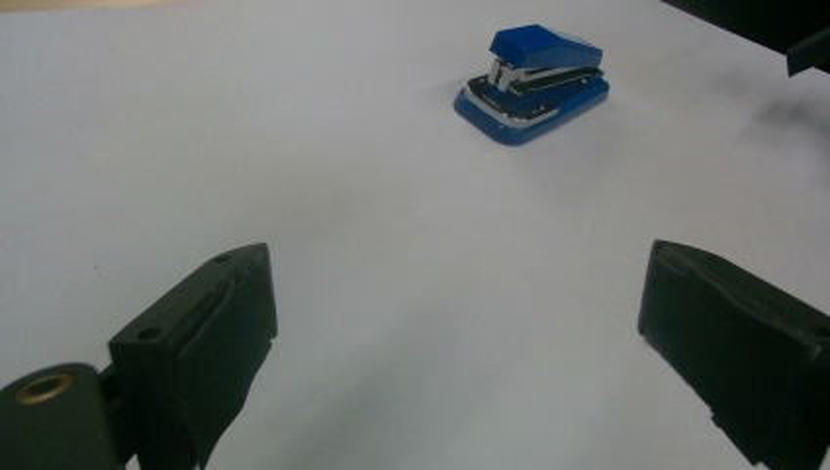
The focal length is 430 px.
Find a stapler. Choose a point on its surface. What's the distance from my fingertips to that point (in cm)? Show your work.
Where the fingertips would meet: at (451, 263), depth: about 11.4 cm
Stapler: at (543, 85), depth: about 28.0 cm
Forward = object depth - fingertip depth = 28.0 - 11.4 = 16.6 cm
Right of the fingertips: about 7.5 cm
Down from the fingertips: about -10.6 cm
Distance = sqrt(forward^2 + right^2 + down^2) = sqrt(16.6^2 + 7.5^2 + (-10.6)^2) = 21.1 cm
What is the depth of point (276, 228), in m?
0.195
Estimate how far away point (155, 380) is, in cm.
5.9
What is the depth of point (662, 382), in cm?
17.8
